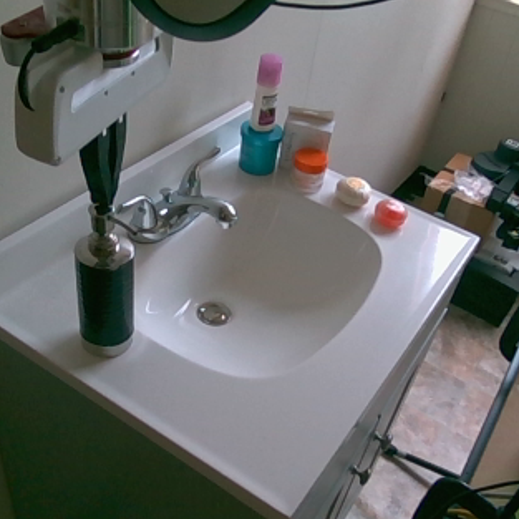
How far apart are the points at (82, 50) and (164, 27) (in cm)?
12.2
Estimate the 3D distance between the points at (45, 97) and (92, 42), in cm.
6.0
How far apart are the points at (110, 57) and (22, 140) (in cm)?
9.8
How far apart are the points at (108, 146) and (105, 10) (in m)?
0.14
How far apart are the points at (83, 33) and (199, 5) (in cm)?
14.5
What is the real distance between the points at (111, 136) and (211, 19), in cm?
22.5
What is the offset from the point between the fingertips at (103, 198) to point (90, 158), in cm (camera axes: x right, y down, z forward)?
-0.1, -2.9, -5.0
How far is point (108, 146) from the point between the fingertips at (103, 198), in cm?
6.8
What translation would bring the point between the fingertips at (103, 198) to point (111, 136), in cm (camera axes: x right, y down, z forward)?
2.0, -4.8, -5.5
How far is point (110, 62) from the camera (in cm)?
53.0
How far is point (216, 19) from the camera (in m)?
0.41
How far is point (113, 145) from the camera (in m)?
0.61
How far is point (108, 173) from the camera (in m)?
0.62
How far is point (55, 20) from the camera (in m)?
0.50
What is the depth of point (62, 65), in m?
0.49
